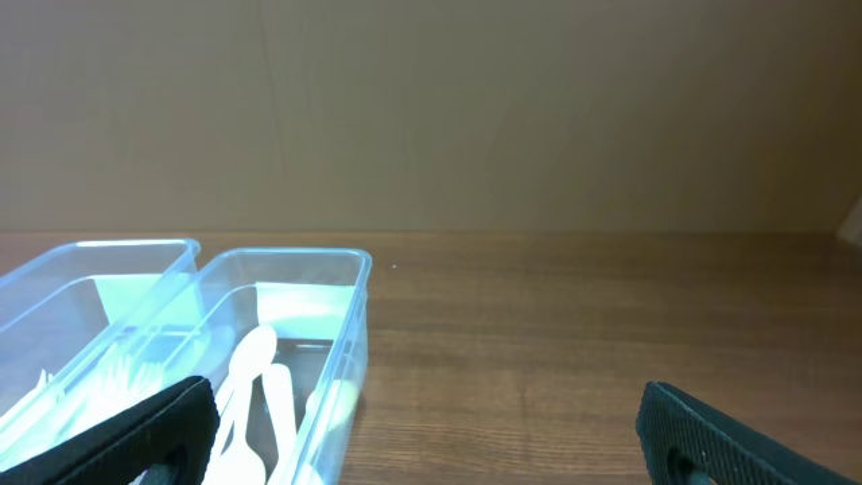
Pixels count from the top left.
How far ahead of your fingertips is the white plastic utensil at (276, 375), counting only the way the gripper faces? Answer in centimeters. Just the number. 19.9
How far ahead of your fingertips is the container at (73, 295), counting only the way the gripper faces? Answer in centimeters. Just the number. 25.7
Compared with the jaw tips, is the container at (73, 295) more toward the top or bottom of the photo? top
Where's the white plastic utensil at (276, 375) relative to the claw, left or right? left
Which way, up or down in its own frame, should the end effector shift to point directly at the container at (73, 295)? down
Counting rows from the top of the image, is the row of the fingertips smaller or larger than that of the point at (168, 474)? smaller
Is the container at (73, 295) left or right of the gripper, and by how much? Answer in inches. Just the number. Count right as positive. -12.5
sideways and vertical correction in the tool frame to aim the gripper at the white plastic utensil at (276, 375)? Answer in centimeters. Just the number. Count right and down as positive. -12.1, 17.1
